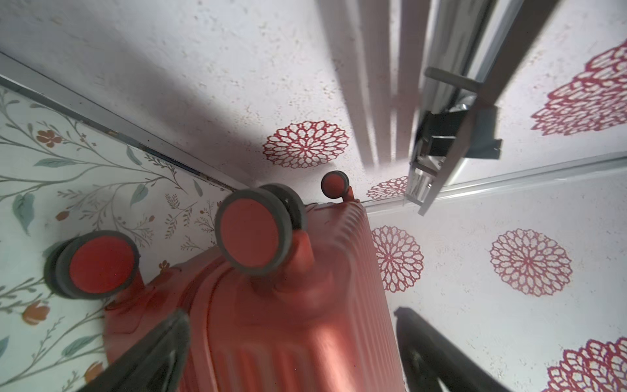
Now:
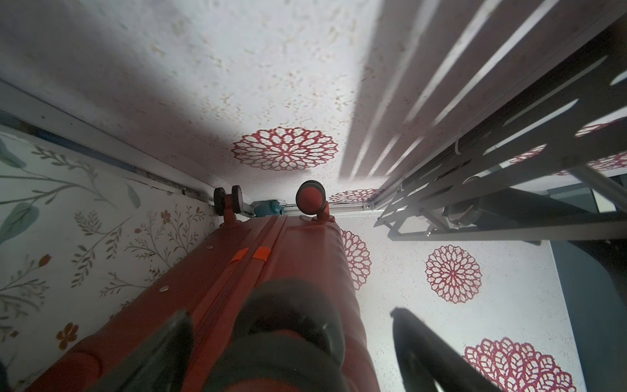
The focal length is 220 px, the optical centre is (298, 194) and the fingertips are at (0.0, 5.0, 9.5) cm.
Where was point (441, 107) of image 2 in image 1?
[416, 74]
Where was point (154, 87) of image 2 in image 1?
[204, 110]
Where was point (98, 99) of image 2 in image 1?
[175, 125]
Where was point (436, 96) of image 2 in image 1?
[404, 66]
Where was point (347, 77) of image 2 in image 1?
[323, 70]
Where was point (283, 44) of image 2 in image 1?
[271, 60]
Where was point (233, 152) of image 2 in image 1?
[265, 154]
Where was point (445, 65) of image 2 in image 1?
[393, 40]
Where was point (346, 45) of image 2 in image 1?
[311, 48]
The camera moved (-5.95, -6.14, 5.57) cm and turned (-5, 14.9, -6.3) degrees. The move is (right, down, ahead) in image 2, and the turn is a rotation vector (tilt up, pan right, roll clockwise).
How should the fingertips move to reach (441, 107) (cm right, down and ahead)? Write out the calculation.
Match in image 1: (416, 74)
Lens distortion: small
Corrected for the turn = (416, 74) rotated by (5, -14.9, 6.3) degrees = (366, 72)
Parallax in x = 366 - 441 = -75 px
Pixels from centre = 366 - 298 = 68 px
Depth = (focal length * move right - pixels from centre * move ahead) / parallax = (220 * (-5.95) - 68 * 5.57) / (-75) = (-1309 - 378.76) / (-75) = -1687.76 / (-75) = 22.5 cm
Right of the camera ~ 14.7 cm
Down from the camera ~ -8.3 cm
From the fingertips = (right, down, depth) - fingertips = (14.7, -8.3, 22.5) - (0.0, 5.0, 9.5) = (14.7, -13.3, 13.0) cm
Between the fingers? no
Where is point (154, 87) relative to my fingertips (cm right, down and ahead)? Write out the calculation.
Match in image 1: (204, 110)
Lens distortion: small
Corrected for the turn = (204, 110) rotated by (5, -14.9, 6.3) degrees = (133, 55)
Parallax in y = 55 - 87 = -32 px
Pixels from centre = 55 - 194 = -139 px
Depth = (focal length * move down - pixels from centre * move ahead) / parallax = (220 * (-6.14) - (-139) * 5.57) / (-32) = (-1350.8 - (-774.23)) / (-32) = -576.57 / (-32) = 18.0 cm
Right of the camera ~ -11.7 cm
Down from the camera ~ -8.2 cm
From the fingertips = (right, down, depth) - fingertips = (-11.7, -8.2, 18.0) - (0.0, 5.0, 9.5) = (-11.7, -13.2, 8.5) cm
Between the fingers? no
